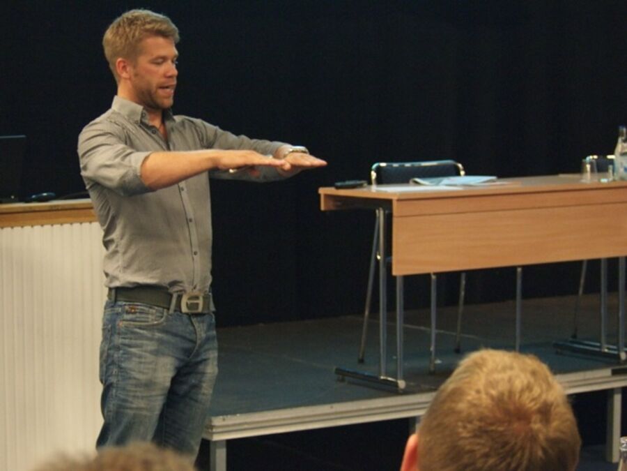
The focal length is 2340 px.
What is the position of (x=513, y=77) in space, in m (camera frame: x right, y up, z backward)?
(1.22, 0.96, -14.22)

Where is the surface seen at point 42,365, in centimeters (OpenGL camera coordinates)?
(-85, -41, -739)

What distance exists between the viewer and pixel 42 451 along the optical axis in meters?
7.47

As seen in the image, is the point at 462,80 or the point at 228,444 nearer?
the point at 228,444

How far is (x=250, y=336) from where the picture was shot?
38.9 feet

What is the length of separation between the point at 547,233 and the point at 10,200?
270cm

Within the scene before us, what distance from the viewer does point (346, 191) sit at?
8.99 metres

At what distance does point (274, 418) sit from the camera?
8430 mm

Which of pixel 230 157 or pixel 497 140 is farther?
pixel 497 140

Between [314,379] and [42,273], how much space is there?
2.48 meters

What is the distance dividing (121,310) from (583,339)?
17.6 ft

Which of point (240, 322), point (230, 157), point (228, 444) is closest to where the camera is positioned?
point (230, 157)

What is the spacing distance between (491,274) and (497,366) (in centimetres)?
1168

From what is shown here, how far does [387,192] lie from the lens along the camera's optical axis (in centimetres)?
865

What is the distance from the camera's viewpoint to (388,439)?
35.0 ft

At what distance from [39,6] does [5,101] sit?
48cm

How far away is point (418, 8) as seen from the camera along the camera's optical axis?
526 inches

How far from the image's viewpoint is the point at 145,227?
6.21m

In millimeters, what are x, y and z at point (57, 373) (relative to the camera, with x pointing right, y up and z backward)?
(-813, -438, -7441)

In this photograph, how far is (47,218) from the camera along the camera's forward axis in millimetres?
7367

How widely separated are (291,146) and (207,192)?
304mm

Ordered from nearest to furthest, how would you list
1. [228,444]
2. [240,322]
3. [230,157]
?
[230,157] → [228,444] → [240,322]

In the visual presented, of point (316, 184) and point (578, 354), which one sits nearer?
point (578, 354)
